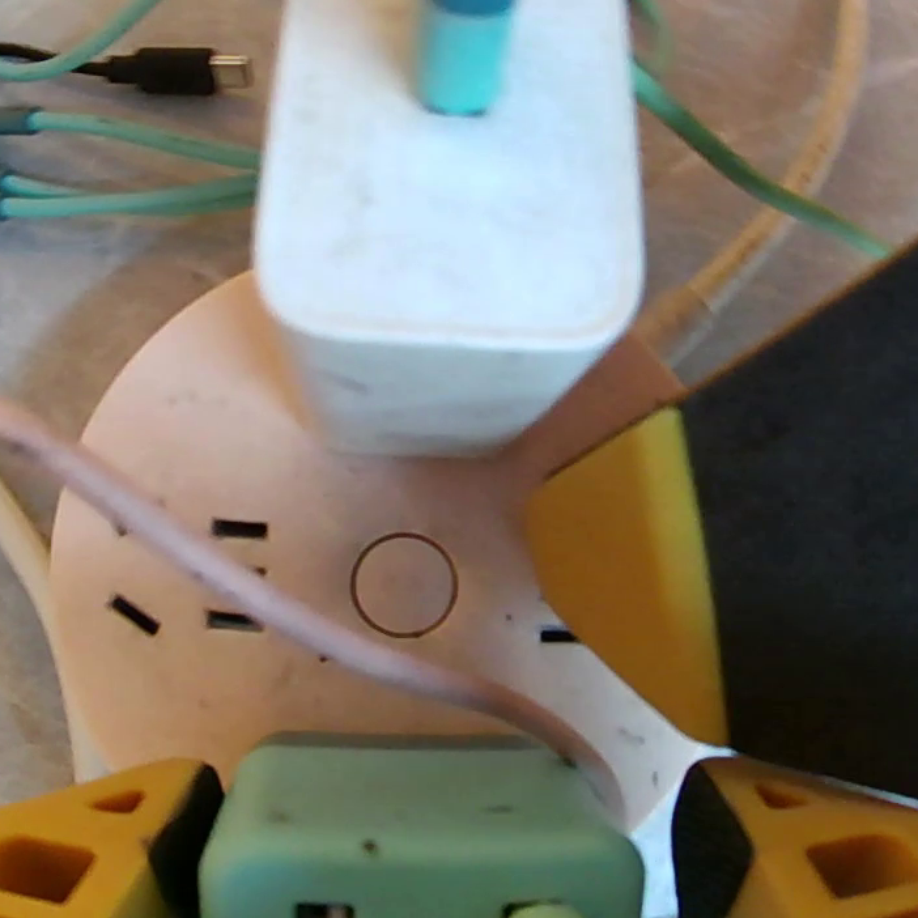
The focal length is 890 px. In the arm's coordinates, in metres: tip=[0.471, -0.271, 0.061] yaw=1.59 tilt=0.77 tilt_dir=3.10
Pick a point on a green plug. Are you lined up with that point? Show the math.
Green plug: at (400, 870)
Going straight down, the gripper lands at: (382, 756)
Gap right in the image ~ 0.001 m
Gap up in the image ~ -0.006 m
Image right, in the arm's axes = (cos(yaw), sin(yaw)) = (cos(1.59), sin(1.59)) = (-0.019, 1.000)
Image up, in the arm's axes = (-sin(yaw), cos(yaw)) = (-1.000, -0.019)
Move = gap right * image right + gap up * image up = 0.001 * (-0.019, 1.000) + (-0.006) * (-1.000, -0.019) = (0.006, 0.001) m
New position = tip + move = (0.471, -0.271) + (0.006, 0.001) = (0.477, -0.270) m
Distance to move = sqrt(0.006**2 + 0.001**2) = 0.006 m
Lined up (within 0.02 m)? 0.006 < 0.02, so yes
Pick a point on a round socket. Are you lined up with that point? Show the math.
Round socket: at (204, 608)
Going straight down, the gripper lands at: (382, 756)
Gap right in the image ~ -0.023 m
Gap up in the image ~ 0.017 m
Image right, in the arm's axes = (cos(yaw), sin(yaw)) = (cos(1.59), sin(1.59)) = (-0.019, 1.000)
Image up, in the arm's axes = (-sin(yaw), cos(yaw)) = (-1.000, -0.019)
Move = gap right * image right + gap up * image up = -0.023 * (-0.019, 1.000) + 0.017 * (-1.000, -0.019) = (-0.017, -0.023) m
New position = tip + move = (0.471, -0.271) + (-0.017, -0.023) = (0.454, -0.294) m
Distance to move = sqrt((-0.017)**2 + (-0.023)**2) = 0.029 m
Lined up (within 0.02 m)? 0.029 >= 0.02, so no
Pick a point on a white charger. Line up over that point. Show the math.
White charger: at (441, 204)
Going straight down, the gripper lands at: (382, 756)
Gap right in the image ~ 0.003 m
Gap up in the image ~ 0.049 m
Image right, in the arm's axes = (cos(yaw), sin(yaw)) = (cos(1.59), sin(1.59)) = (-0.019, 1.000)
Image up, in the arm's axes = (-sin(yaw), cos(yaw)) = (-1.000, -0.019)
Move = gap right * image right + gap up * image up = 0.003 * (-0.019, 1.000) + 0.049 * (-1.000, -0.019) = (-0.049, 0.002) m
New position = tip + move = (0.471, -0.271) + (-0.049, 0.002) = (0.422, -0.269) m
Distance to move = sqrt((-0.049)**2 + 0.002**2) = 0.049 m
Lined up to begin with (within 0.02 m)? 0.049 >= 0.02, so no
